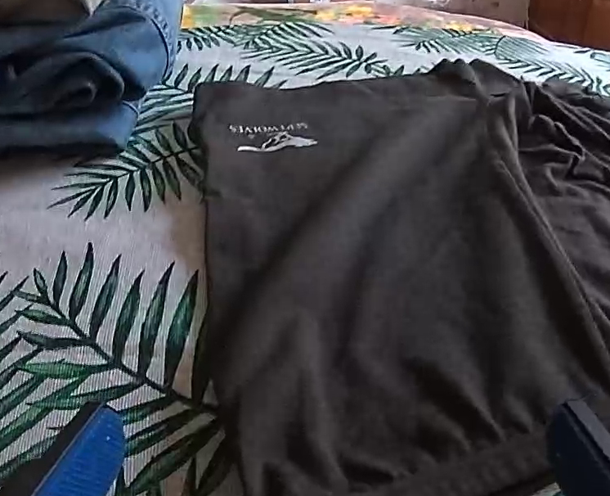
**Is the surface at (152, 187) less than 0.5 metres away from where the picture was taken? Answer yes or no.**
Yes.

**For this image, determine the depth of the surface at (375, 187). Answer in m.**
0.221 metres.

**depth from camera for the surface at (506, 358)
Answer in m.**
0.153 metres.

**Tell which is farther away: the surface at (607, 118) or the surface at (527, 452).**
The surface at (607, 118).

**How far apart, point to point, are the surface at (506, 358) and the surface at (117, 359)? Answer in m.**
0.128 metres.

